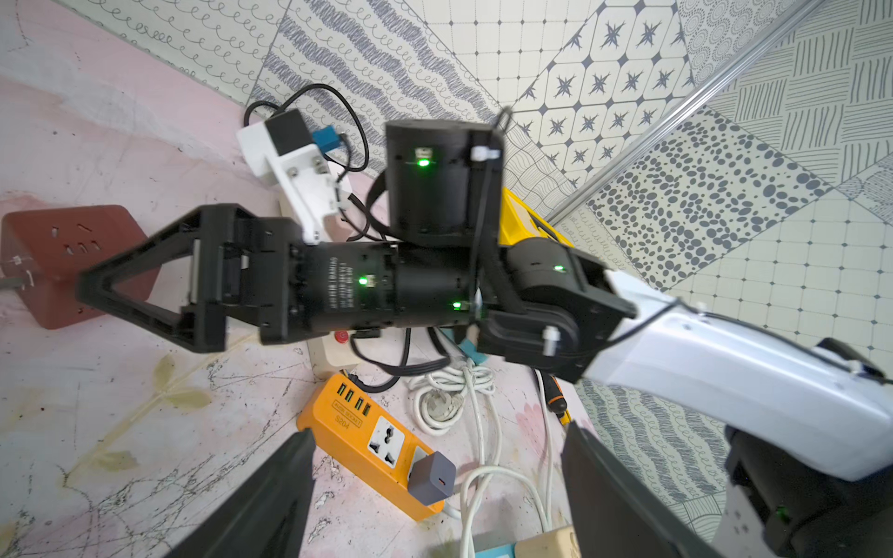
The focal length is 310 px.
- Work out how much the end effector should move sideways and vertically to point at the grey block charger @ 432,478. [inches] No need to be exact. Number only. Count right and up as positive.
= [0, -7]
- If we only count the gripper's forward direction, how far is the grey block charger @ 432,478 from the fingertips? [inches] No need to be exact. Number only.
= 4
